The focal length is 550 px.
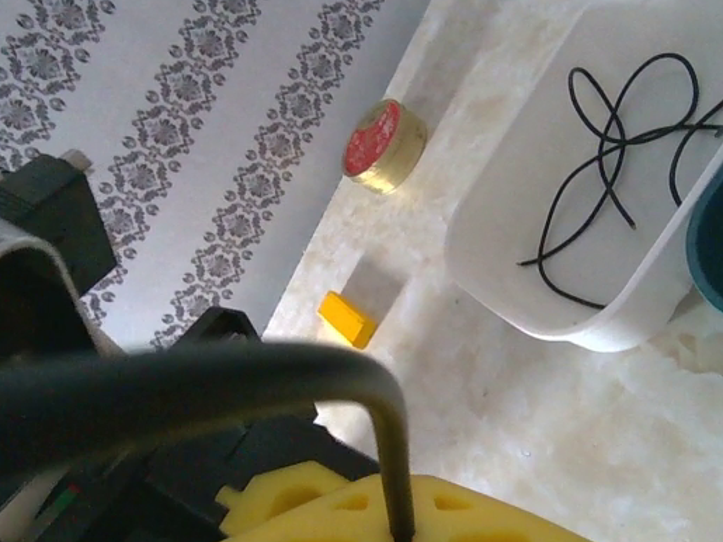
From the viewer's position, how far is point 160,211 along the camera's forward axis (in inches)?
27.21

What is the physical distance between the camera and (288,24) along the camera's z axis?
2.351 feet

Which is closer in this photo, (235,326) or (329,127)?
(235,326)

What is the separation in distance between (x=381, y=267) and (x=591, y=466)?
30.3cm

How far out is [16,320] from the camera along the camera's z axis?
8.2cm

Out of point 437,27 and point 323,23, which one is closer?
point 437,27

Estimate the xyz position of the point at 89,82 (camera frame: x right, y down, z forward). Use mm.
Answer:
(-300, -208, 632)

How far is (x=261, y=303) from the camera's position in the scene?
77.3 cm

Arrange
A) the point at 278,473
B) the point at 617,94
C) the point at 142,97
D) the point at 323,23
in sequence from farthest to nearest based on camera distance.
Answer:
the point at 323,23 → the point at 142,97 → the point at 617,94 → the point at 278,473

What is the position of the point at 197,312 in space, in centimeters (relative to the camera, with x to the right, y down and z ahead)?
(-21.5, 5.5, 73.6)

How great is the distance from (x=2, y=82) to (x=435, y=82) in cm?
45.7

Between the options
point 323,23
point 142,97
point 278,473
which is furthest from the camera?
point 323,23

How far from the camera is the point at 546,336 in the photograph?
0.292m

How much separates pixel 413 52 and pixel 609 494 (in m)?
0.580

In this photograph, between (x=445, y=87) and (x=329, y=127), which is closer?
(x=445, y=87)

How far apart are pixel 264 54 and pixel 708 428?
64.0 centimetres

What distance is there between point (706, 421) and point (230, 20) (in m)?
0.654

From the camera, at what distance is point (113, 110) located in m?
0.647

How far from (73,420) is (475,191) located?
0.380 m

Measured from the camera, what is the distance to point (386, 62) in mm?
786

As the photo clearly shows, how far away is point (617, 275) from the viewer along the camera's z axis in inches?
13.62

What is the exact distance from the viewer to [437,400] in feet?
1.405

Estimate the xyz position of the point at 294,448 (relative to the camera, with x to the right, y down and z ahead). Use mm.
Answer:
(-13, 36, 110)
